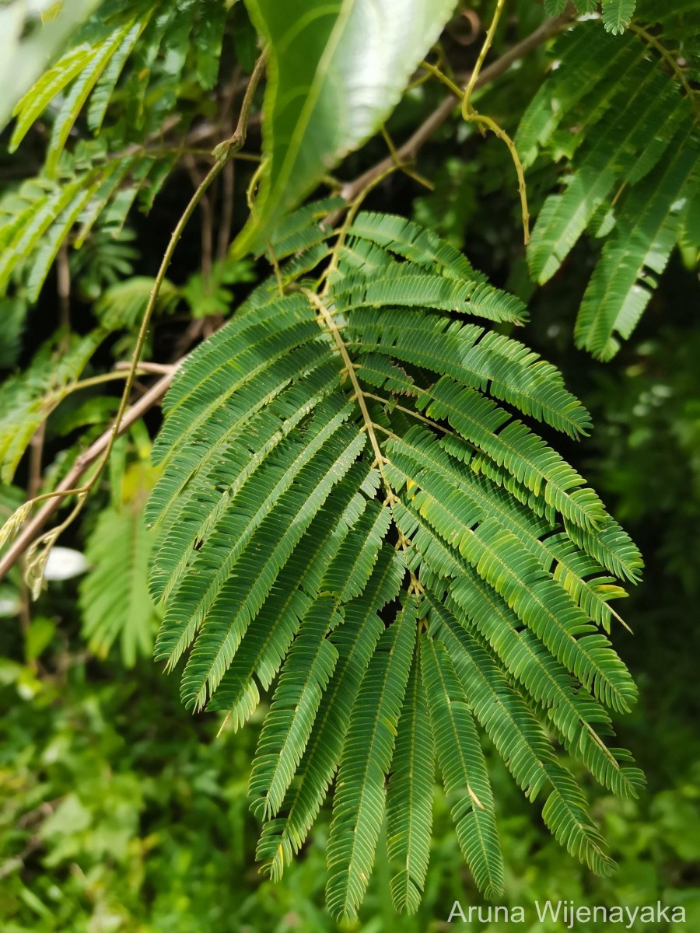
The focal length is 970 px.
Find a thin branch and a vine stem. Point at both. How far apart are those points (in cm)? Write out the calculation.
Thin branch: at (451, 104), depth ≈ 43.1 cm
Vine stem: at (488, 120), depth ≈ 28.9 cm
Offset across the image ≈ 5.8 cm
Depth offset = 43.1 − 28.9 = 14.2 cm
Distance = √(offset across the image² + depth offset²) = √(5.8² + 14.2²) = 15.3 cm
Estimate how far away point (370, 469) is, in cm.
27.8
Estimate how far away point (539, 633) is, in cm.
25.9
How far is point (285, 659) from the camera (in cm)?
26.9
